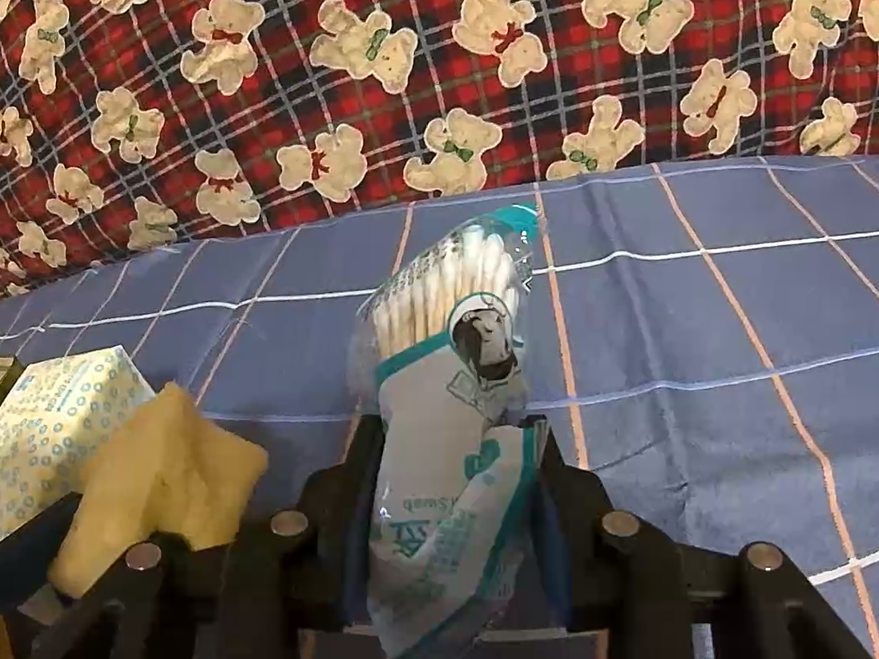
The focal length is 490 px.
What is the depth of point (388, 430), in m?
0.10
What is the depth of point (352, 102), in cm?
31.8
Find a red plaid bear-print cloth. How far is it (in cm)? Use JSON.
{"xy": [121, 2], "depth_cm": 24.1}
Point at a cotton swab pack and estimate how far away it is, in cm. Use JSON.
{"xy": [437, 352], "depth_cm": 10.1}
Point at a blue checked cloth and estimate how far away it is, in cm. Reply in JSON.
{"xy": [811, 356], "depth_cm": 17.0}
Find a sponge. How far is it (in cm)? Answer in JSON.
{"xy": [170, 472], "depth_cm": 10.8}
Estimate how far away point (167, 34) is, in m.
0.27
